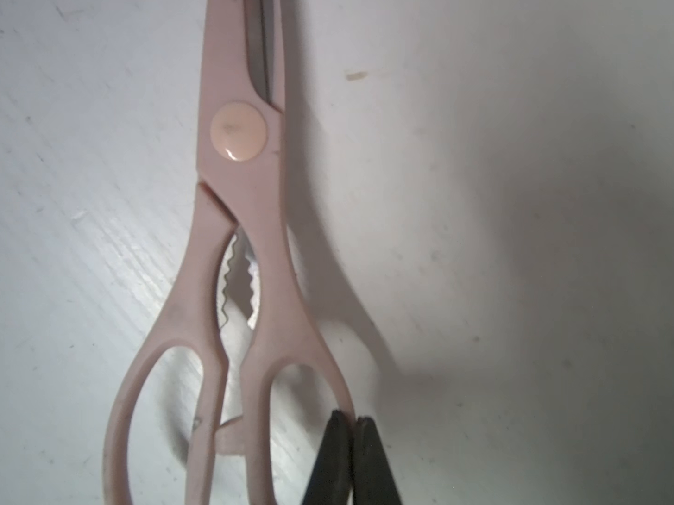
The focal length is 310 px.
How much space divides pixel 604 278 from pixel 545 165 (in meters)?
0.050

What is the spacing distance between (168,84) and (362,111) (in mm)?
65

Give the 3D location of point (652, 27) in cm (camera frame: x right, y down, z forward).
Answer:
(12.5, -8.3, 11.9)

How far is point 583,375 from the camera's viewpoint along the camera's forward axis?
0.410ft

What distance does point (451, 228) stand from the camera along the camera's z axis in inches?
4.61

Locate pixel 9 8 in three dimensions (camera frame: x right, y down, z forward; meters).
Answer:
(-0.103, -0.071, 0.102)

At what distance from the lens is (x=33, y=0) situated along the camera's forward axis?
102 millimetres

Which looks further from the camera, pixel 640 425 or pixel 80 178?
pixel 640 425

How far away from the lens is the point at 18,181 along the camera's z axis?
104 millimetres

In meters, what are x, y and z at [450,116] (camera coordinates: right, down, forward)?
(0.042, -0.047, 0.115)

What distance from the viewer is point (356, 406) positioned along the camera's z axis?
119 mm

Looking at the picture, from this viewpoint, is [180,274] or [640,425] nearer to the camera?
[180,274]

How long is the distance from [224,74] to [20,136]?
0.076 m

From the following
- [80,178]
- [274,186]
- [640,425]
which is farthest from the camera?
[640,425]

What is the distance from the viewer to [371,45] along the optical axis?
0.363ft

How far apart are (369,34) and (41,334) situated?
14.7 cm

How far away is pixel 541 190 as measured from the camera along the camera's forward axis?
119 millimetres

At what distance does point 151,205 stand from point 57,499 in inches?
3.96

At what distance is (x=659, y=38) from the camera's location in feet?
0.394

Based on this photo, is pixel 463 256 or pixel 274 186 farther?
pixel 463 256

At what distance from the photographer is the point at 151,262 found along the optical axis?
0.108 metres

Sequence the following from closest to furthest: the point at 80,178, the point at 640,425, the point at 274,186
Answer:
the point at 274,186
the point at 80,178
the point at 640,425

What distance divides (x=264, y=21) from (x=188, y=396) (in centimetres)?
11.5
